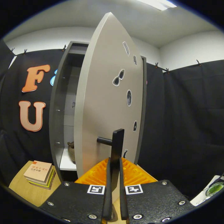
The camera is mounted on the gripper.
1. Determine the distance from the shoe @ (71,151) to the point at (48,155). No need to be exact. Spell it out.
Fifty-three centimetres
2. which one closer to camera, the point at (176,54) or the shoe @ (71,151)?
The shoe @ (71,151)
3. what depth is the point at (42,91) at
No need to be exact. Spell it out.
Seventy centimetres
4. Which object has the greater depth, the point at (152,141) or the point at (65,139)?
The point at (152,141)
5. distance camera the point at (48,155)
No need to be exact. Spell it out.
Sixty-eight centimetres
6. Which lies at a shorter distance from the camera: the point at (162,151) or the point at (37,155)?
The point at (37,155)
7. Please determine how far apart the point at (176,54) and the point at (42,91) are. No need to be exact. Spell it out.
Two hundred nine centimetres
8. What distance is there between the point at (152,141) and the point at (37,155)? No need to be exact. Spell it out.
One hundred eighteen centimetres
